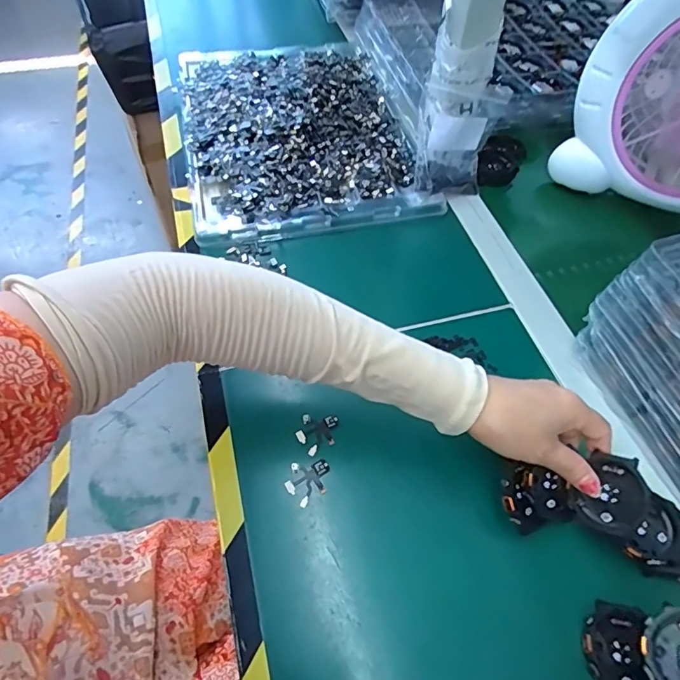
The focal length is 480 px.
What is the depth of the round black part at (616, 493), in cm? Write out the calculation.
Edge pixels: (610, 453), (610, 536)
True span ≈ 5.8 cm
Span in pixels = 536 - 453 = 83 px
Depth = focal length × true span / span in pixels = 480 × 5.8 / 83 = 33.5 cm
